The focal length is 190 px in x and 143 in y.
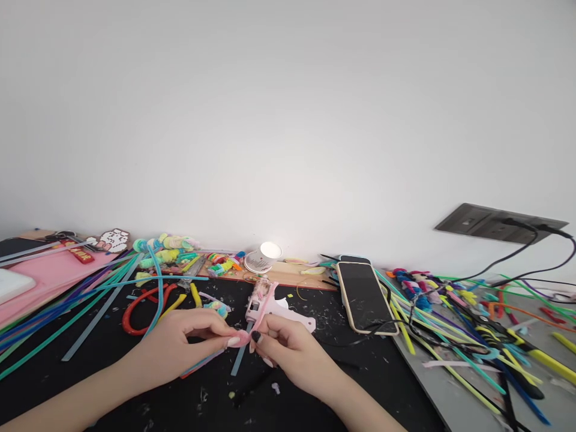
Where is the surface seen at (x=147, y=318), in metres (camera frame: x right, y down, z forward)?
(-0.210, 0.204, 0.259)

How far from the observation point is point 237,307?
0.316 meters

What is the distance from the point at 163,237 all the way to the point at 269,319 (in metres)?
0.297

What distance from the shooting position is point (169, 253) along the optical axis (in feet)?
1.198

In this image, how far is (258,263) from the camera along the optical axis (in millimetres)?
387

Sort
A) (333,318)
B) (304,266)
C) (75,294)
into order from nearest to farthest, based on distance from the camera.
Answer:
(75,294) < (333,318) < (304,266)

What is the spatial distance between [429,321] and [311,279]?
231mm

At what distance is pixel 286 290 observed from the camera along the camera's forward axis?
1.282 ft

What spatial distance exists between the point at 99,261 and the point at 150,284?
12.5 cm

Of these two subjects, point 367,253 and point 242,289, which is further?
point 367,253

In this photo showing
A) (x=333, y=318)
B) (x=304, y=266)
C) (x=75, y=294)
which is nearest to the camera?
(x=75, y=294)

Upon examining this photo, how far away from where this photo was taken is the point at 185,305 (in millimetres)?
293

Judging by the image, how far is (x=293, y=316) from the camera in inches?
12.17

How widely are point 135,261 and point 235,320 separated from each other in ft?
0.756

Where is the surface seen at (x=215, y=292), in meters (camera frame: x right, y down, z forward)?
(-0.134, 0.187, 0.333)

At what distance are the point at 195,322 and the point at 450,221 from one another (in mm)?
526

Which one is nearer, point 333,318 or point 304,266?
point 333,318

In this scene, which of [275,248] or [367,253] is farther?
[367,253]

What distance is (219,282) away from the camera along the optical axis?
0.359m

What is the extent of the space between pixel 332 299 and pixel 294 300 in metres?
0.084

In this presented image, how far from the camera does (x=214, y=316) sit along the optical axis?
21.8cm

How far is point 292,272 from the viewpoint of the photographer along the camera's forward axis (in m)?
0.447

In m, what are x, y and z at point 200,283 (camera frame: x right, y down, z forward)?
(-0.167, 0.171, 0.342)
